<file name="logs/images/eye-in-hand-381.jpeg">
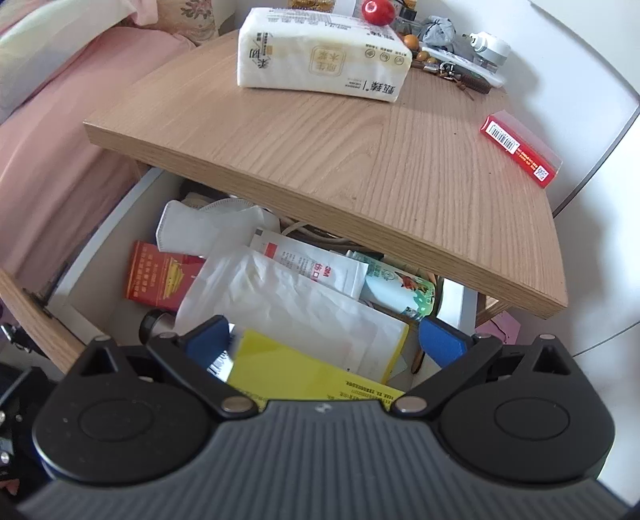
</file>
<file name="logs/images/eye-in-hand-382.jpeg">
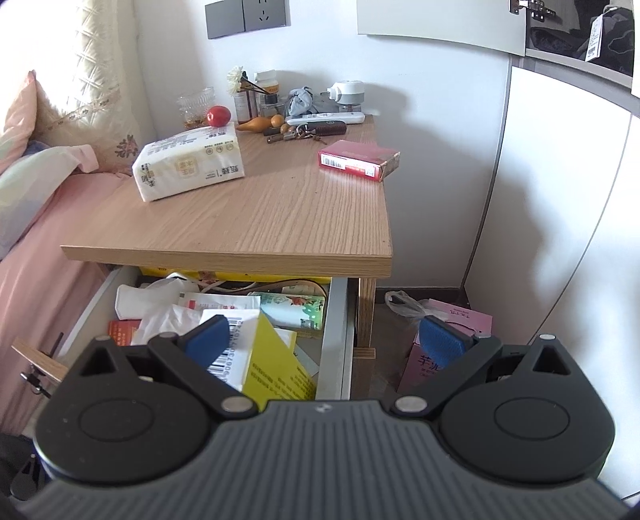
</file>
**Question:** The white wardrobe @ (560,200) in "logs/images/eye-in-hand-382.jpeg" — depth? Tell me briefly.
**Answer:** 35.7 cm.

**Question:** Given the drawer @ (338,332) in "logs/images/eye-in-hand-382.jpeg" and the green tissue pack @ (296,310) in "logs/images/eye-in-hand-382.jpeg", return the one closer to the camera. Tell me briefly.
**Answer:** The closer one is the drawer.

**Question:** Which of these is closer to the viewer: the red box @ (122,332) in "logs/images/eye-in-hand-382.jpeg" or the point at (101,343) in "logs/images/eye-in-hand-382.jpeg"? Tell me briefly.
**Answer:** I'd say the point at (101,343) in "logs/images/eye-in-hand-382.jpeg".

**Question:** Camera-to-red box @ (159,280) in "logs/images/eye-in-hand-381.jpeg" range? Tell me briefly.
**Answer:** Approximately 23.2 cm.

